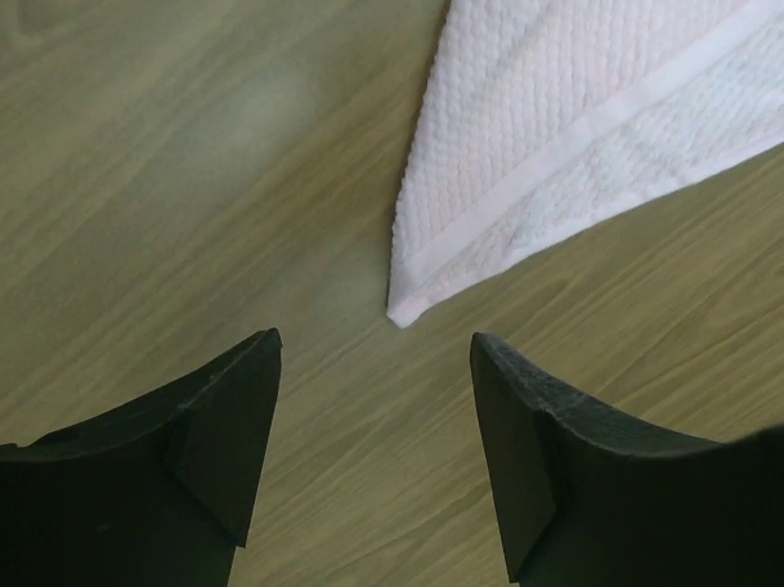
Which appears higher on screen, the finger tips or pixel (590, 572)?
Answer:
The finger tips.
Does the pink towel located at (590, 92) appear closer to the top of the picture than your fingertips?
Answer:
Yes.
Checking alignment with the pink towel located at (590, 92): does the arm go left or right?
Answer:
Right.
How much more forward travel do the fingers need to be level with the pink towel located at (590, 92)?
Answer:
Approx. 105 mm.
